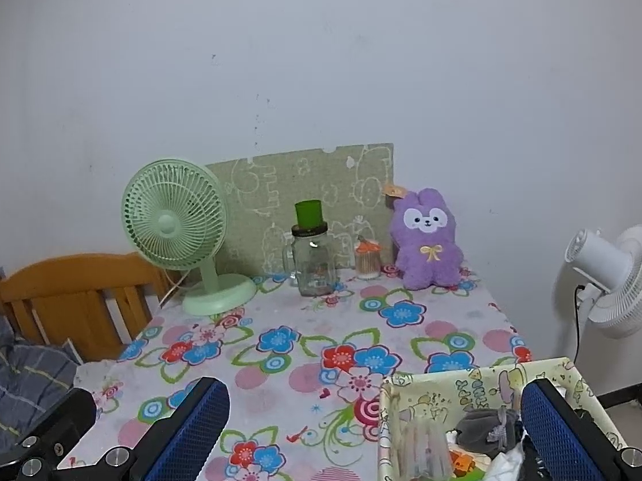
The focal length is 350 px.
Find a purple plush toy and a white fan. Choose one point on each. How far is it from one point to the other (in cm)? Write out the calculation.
Purple plush toy: at (422, 228), depth ≈ 70.1 cm
White fan: at (629, 272), depth ≈ 65.6 cm
Gap across the image ≈ 49.6 cm
Depth gap = 70.1 - 65.6 = 4.5 cm
Straight-line distance = √(gap across the image² + depth gap²) = √(49.6² + 4.5²) = 49.8 cm
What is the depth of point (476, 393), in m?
0.323
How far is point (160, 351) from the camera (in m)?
0.548
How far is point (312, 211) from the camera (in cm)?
65.6
